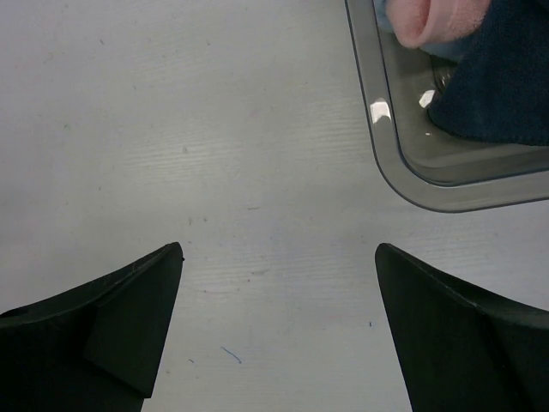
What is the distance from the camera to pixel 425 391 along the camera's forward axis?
10.0 centimetres

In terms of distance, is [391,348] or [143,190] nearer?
[391,348]

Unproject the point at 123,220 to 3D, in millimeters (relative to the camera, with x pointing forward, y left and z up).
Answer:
(328, 155, -9)

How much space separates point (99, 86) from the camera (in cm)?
31.4

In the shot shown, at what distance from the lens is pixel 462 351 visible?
0.079 meters

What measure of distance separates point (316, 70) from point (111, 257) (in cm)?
26.3

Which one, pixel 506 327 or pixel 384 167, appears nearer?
pixel 506 327

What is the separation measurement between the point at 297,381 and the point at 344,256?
129 mm

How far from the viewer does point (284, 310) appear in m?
0.304

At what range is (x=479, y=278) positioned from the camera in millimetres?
264

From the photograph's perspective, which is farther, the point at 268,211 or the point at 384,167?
the point at 268,211

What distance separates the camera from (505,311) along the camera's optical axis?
0.075 metres

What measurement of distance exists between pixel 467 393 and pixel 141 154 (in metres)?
0.309

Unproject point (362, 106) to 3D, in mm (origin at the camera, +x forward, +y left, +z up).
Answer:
(266, -64, 82)

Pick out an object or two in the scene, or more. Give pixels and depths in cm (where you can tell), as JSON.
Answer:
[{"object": "pink towel", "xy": [433, 19], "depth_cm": 18.5}, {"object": "clear tub", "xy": [403, 176]}, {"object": "dark blue towel", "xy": [506, 86], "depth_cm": 21.3}]

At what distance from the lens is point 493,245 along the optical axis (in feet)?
0.847

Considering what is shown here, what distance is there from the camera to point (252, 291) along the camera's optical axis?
308 mm

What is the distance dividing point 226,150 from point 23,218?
242mm
